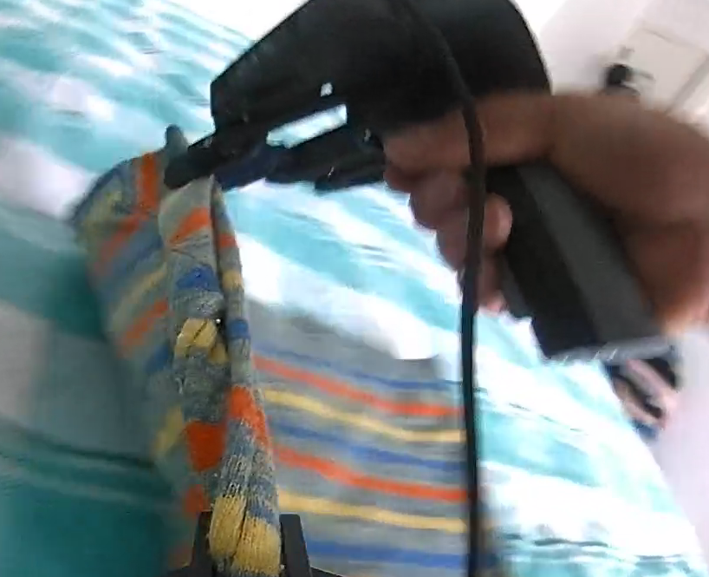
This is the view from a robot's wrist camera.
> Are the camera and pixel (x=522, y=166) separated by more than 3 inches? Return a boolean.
true
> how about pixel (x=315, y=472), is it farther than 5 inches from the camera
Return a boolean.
true
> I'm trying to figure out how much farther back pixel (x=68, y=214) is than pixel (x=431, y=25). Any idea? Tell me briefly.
Something like 6.7 inches.
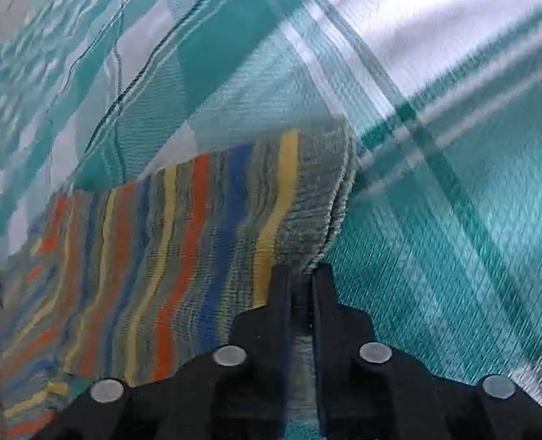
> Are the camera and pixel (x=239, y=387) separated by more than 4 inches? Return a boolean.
false
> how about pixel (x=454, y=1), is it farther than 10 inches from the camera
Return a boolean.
false
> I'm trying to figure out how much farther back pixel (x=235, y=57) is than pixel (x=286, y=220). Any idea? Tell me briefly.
Something like 2.3 inches.
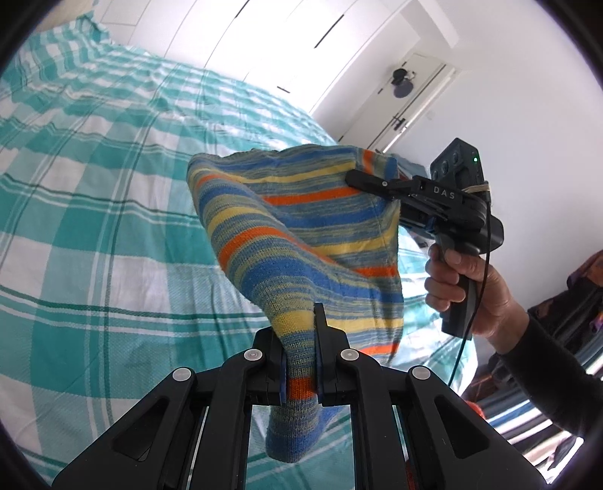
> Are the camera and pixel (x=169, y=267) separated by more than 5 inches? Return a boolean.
true
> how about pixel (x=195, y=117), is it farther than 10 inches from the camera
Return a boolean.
true
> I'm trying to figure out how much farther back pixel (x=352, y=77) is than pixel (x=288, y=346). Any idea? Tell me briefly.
Something like 70.3 inches.
